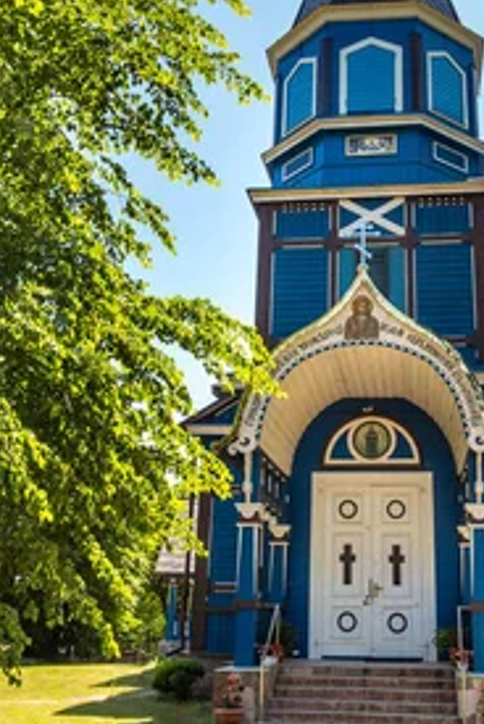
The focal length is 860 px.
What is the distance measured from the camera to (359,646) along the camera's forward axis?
15.0m

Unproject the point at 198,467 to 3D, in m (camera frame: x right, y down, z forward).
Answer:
(-0.34, 0.85, 7.12)

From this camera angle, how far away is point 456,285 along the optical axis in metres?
16.3

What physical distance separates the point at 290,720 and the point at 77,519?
7.94m

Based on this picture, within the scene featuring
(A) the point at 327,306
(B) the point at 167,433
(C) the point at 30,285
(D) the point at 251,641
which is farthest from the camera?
(A) the point at 327,306

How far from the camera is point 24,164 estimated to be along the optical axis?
5769mm

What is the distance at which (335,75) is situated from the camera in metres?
18.7

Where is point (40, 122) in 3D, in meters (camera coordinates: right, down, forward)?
(-1.36, -1.64, 5.97)

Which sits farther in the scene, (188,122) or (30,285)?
(188,122)

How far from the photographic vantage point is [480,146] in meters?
18.4

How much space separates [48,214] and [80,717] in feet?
37.1

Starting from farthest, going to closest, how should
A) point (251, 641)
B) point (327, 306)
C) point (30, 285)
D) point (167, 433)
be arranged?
point (327, 306)
point (251, 641)
point (167, 433)
point (30, 285)

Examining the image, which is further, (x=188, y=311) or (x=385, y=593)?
(x=385, y=593)

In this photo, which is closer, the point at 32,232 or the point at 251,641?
the point at 32,232

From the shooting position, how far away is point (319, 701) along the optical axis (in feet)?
43.5

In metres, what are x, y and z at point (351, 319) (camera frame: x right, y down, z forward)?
(1.81, -0.70, 13.98)

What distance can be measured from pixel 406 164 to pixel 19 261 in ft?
44.1

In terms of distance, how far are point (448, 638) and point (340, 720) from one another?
2371mm

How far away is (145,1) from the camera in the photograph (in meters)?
6.84

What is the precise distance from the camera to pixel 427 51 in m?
18.5

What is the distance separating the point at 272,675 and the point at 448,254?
8.32 metres

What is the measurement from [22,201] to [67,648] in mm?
29593

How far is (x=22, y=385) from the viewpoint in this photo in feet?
19.8
